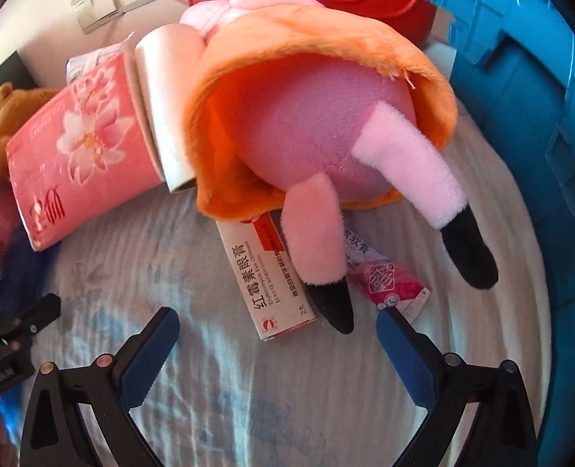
The camera's distance to the spot at pixel (360, 318) comes out to 4.1 inches.
The spot at pixel (197, 412) lies at roughly 3.3 inches from the camera.
From the spot at pixel (239, 246) to the spot at pixel (197, 412) it is 3.4 inches.
Seen from the camera, the spot at pixel (269, 372) lies at a depth of 3.7 inches.
The range offset of the spot at pixel (412, 268) beyond the spot at pixel (340, 381) is 0.9 inches.
